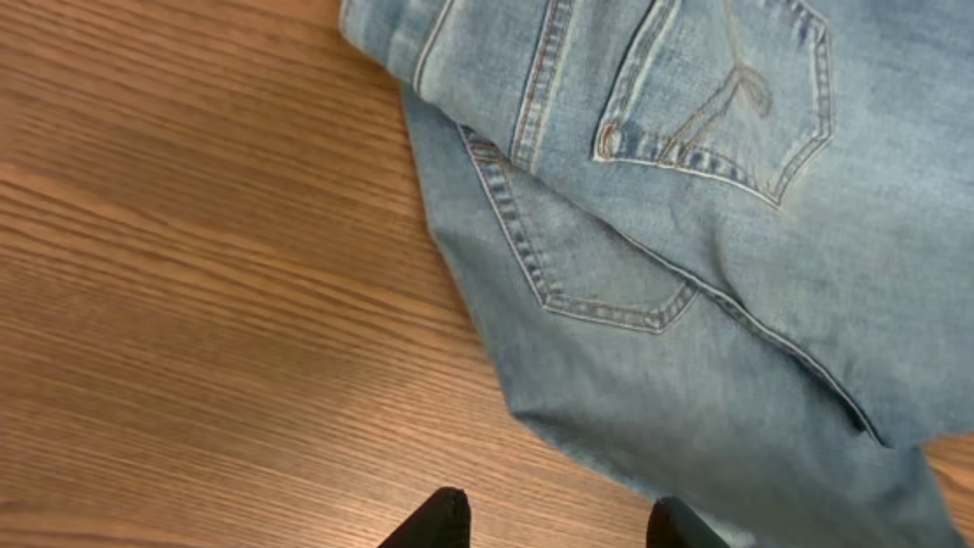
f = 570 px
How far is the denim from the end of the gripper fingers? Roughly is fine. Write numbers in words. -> eleven inches
